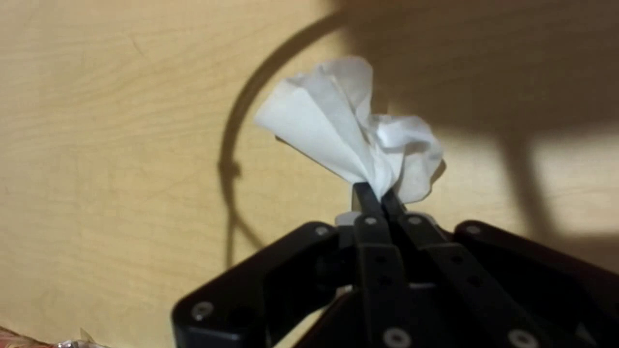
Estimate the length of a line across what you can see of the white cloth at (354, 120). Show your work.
True size: about 7.9 cm
Edges: (289, 78), (434, 171)
Size in pixels = sqrt((434 - 289)^2 + (171 - 78)^2) = 172 px
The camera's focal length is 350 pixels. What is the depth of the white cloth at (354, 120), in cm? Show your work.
Depth = focal length * true size / size in pixels = 350 * 7.9 / 172 = 16.1 cm
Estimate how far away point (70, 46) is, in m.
0.293
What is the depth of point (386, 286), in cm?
8.7
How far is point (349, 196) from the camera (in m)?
0.185
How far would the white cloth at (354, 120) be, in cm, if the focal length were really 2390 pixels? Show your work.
Depth = focal length * true size / size in pixels = 2390 * 7.9 / 172 = 109.8 cm
